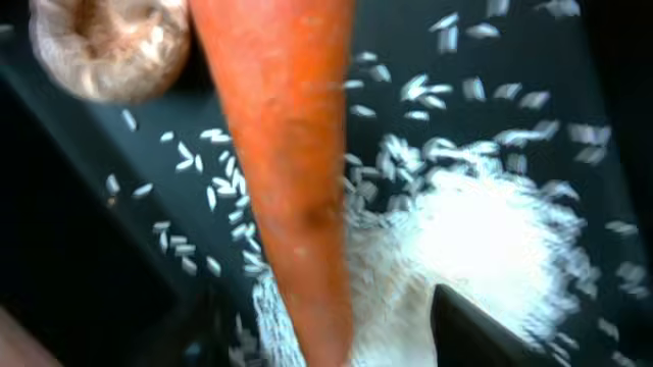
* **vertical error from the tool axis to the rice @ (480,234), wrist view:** 2 mm up
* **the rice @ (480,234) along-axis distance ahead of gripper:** 30 mm
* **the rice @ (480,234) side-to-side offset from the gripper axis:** 57 mm right
